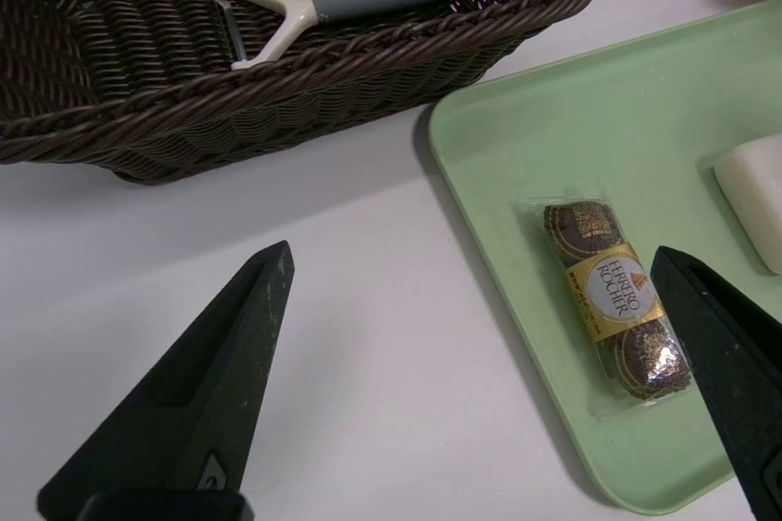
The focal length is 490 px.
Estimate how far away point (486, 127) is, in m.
0.32
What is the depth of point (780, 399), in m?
0.08
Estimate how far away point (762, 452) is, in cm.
8.1
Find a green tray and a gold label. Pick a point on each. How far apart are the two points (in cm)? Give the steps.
Green tray: pixel (612, 125), depth ≈ 33.0 cm
Gold label: pixel (609, 283), depth ≈ 25.6 cm
Difference across the image ≈ 11.0 cm
Depth difference = 33.0 - 25.6 = 7.4 cm
Straight-line distance = sqrt(difference across the image^2 + depth difference^2) = sqrt(11.0^2 + 7.4^2) = 13.3 cm
